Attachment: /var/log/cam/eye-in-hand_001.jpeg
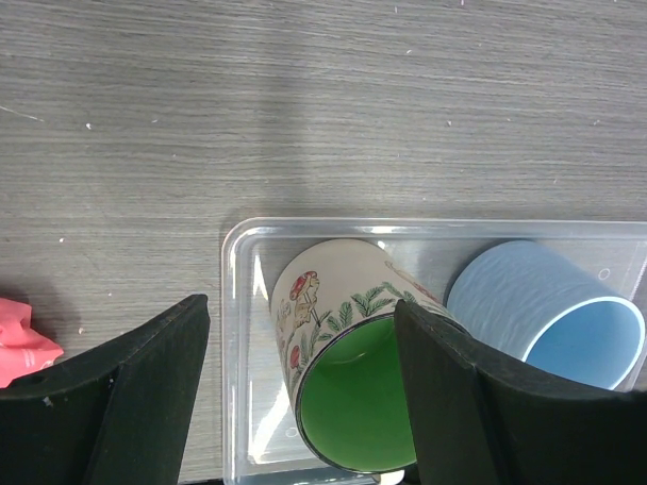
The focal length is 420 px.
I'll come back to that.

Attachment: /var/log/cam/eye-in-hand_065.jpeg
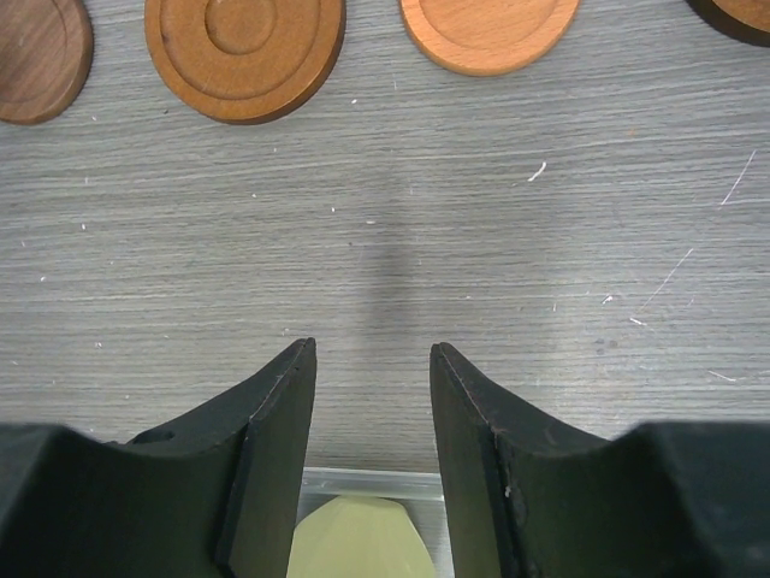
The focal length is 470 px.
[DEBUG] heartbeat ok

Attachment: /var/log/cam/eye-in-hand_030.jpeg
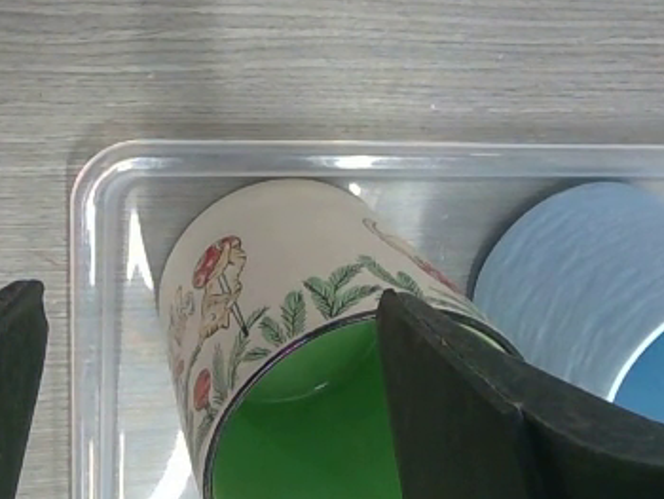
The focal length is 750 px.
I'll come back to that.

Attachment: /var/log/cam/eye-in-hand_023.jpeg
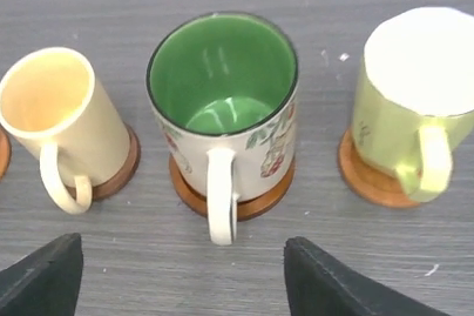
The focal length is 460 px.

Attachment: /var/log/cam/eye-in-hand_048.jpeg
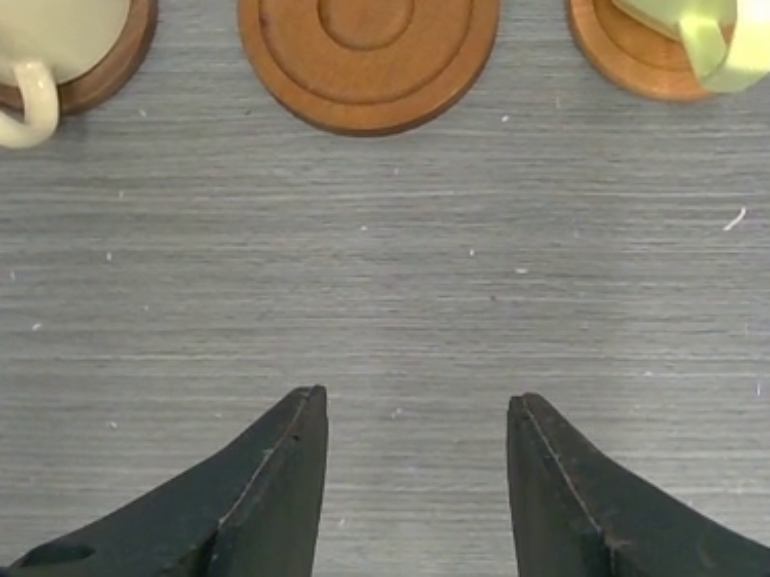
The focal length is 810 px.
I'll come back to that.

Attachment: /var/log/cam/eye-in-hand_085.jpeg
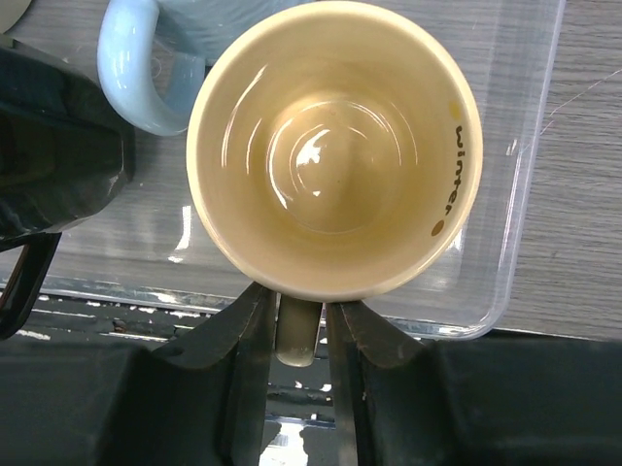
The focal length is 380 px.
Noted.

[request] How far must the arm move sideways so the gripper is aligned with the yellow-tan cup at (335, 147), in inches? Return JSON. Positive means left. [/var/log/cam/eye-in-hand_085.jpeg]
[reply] {"left_in": -0.5}
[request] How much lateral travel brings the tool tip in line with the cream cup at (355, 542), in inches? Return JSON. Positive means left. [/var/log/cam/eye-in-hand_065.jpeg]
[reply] {"left_in": 0.3}
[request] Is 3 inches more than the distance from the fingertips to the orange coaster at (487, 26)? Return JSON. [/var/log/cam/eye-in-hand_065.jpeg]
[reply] {"estimate": false}
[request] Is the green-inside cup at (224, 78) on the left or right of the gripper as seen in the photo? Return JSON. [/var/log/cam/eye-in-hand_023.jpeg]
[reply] {"estimate": "right"}
